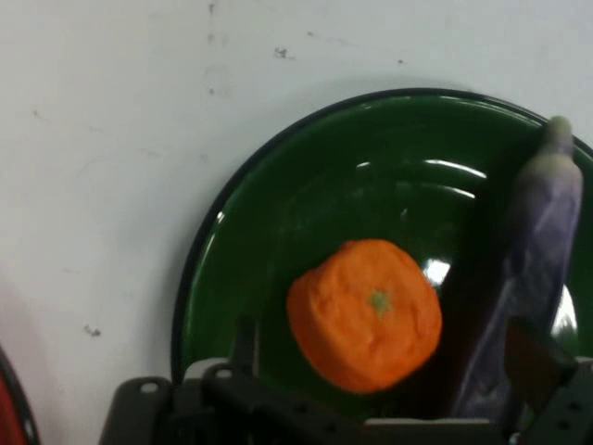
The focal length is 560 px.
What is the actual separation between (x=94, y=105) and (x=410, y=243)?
6.56 inches

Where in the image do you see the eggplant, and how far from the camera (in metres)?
(537, 268), 0.230 metres

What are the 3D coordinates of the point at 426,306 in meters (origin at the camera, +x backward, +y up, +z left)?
(-0.218, -0.033, -0.050)

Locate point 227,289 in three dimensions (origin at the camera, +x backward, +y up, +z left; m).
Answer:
(-0.244, -0.030, 0.030)

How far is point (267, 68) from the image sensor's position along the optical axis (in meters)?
0.286

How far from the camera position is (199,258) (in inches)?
9.20

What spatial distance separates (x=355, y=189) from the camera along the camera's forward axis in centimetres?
26.8

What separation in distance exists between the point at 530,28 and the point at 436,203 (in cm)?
11.5

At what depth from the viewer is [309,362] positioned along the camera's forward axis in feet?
0.822

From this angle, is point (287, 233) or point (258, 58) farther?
point (258, 58)

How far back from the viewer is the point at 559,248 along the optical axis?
0.232 m

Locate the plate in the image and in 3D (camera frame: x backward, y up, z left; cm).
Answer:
(278,213), at (-25.6, 0.4, 0.9)

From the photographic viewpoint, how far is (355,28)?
295 millimetres

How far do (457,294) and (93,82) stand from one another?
0.660ft

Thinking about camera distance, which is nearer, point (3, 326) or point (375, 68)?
point (3, 326)

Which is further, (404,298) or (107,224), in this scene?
(107,224)

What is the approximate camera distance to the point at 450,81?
293 millimetres

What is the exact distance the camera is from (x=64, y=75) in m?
0.277

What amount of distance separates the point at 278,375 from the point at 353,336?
5.2cm
